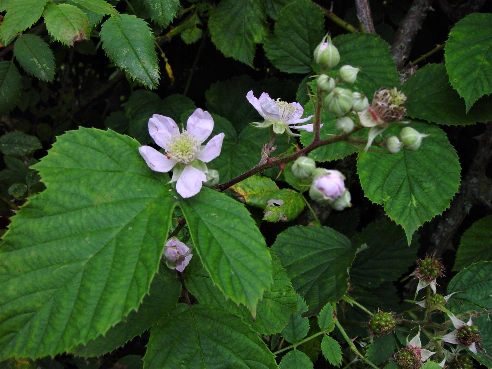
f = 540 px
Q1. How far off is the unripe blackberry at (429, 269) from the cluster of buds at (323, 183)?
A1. 9.4 centimeters.

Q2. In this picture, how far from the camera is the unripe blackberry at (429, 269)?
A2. 23.8 centimeters.

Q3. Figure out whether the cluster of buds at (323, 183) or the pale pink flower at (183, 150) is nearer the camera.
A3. The cluster of buds.

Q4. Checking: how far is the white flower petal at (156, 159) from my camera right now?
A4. 19.7 centimeters.

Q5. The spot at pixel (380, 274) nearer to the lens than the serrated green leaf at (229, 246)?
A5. No.

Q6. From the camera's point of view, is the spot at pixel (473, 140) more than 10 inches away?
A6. Yes.

